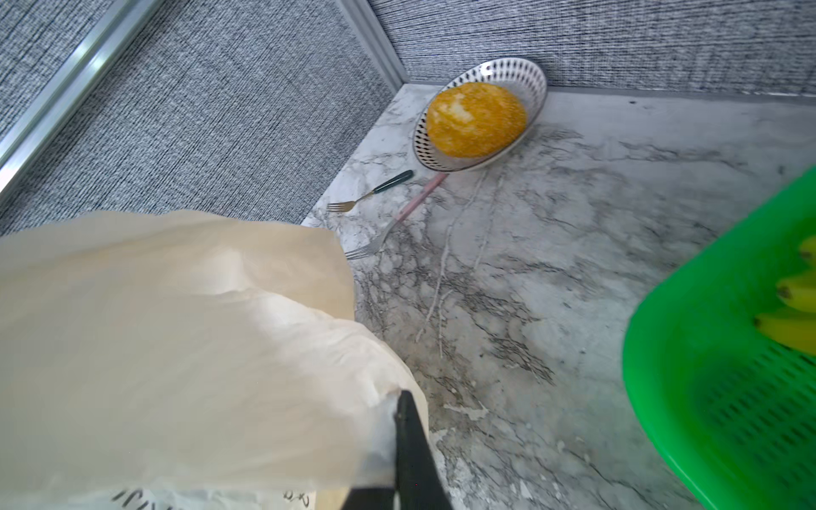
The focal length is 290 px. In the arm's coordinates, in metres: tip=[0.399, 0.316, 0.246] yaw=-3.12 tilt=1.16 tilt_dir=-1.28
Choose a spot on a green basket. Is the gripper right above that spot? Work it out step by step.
Green basket: pixel (721, 388)
Where the gripper would land: (534, 446)
Gap right in the image ≈ 0.139 m
Gap up in the image ≈ 0.030 m
Image right, in the arm's axes = (cos(yaw), sin(yaw)) = (cos(-3.12), sin(-3.12)) = (-1.000, -0.022)
Image up, in the arm's axes = (-sin(yaw), cos(yaw)) = (0.022, -1.000)
Move = gap right × image right + gap up × image up = 0.139 × (-1.000, -0.022) + 0.030 × (0.022, -1.000) = (-0.138, -0.033) m
Goal = tip + move = (0.399, 0.316) + (-0.138, -0.033) = (0.261, 0.283) m
Length of the move = √((-0.138)² + (-0.033)²) = 0.142 m
Lined up (within 0.02 m)? 0.142 ≥ 0.02, so no
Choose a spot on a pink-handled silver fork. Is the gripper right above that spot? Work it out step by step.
Pink-handled silver fork: pixel (366, 250)
Where the gripper would land: (534, 446)
Gap right in the image ≈ -0.205 m
Gap up in the image ≈ 0.271 m
Image right, in the arm's axes = (cos(yaw), sin(yaw)) = (cos(-3.12), sin(-3.12)) = (-1.000, -0.022)
Image up, in the arm's axes = (-sin(yaw), cos(yaw)) = (0.022, -1.000)
Move = gap right × image right + gap up × image up = -0.205 × (-1.000, -0.022) + 0.271 × (0.022, -1.000) = (0.211, -0.266) m
Goal = tip + move = (0.399, 0.316) + (0.211, -0.266) = (0.610, 0.050) m
Length of the move = √(0.211² + (-0.266)²) = 0.340 m
Lined up (within 0.02 m)? 0.340 ≥ 0.02, so no
